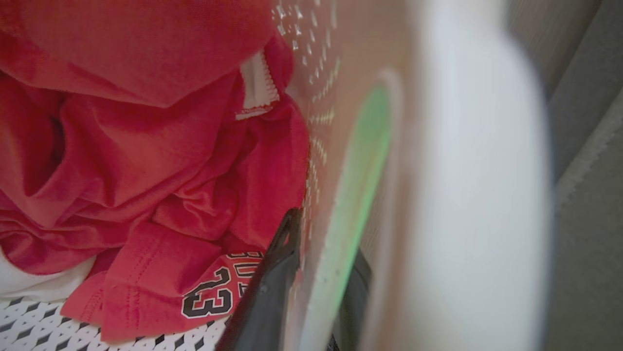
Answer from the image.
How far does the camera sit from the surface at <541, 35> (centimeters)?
Depth: 19.2 cm.
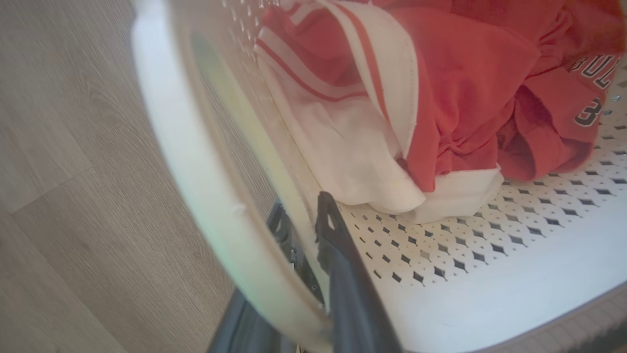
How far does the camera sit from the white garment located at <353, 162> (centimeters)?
Depth: 14.5 cm.
